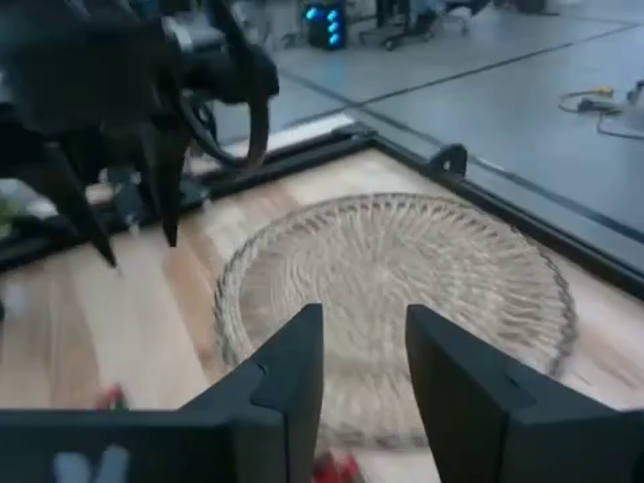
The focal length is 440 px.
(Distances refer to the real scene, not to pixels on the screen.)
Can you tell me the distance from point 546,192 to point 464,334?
2.46m

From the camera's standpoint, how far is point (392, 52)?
427.0 centimetres

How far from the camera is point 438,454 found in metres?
0.09

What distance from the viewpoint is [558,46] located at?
4.08 meters

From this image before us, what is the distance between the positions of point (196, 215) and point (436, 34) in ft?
15.79

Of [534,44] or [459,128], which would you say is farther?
[534,44]

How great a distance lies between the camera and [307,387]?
7.5 cm

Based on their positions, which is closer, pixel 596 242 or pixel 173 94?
pixel 173 94

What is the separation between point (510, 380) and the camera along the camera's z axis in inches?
2.62

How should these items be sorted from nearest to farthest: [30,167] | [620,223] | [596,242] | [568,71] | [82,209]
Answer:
[30,167] < [82,209] < [596,242] < [620,223] < [568,71]

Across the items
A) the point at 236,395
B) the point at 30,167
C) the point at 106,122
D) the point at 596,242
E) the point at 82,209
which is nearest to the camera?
the point at 236,395

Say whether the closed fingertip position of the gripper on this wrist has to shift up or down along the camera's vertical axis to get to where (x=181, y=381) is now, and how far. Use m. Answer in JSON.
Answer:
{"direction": "down", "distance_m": 0.106}

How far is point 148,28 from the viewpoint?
5.98 inches

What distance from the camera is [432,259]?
48.9cm

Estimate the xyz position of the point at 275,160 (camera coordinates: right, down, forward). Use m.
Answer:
(-0.075, -0.131, 0.707)

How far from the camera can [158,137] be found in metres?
0.21

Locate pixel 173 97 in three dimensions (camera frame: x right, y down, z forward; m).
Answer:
(-0.068, -0.066, 0.200)

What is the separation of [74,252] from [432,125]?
275.8cm

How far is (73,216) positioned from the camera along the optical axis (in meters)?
0.22

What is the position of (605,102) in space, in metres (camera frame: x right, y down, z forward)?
(1.960, -0.959, 2.999)

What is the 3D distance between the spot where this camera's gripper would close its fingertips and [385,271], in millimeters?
374

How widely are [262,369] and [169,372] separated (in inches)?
14.32

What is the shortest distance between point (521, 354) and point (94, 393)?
0.38m

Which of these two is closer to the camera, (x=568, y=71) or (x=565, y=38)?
(x=568, y=71)

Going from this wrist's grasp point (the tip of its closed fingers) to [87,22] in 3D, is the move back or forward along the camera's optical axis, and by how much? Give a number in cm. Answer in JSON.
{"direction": "forward", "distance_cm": 3.3}

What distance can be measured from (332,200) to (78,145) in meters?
0.42

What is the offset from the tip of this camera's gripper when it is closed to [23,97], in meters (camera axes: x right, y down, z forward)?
(-0.112, -0.069, 0.039)
